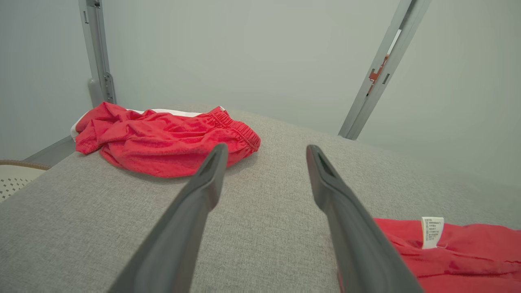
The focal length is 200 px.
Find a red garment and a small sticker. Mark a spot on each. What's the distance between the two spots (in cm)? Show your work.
Red garment: at (154, 143), depth ≈ 23.5 cm
Small sticker: at (431, 222), depth ≈ 18.7 cm
Difference in the image plane ≈ 30.2 cm
Depth difference = 23.5 − 18.7 = 4.8 cm
Distance = √(difference in the image plane² + depth difference²) = √(30.2² + 4.8²) = 30.6 cm
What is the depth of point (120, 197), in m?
0.213
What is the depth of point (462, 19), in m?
0.532
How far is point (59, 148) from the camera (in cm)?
63.7
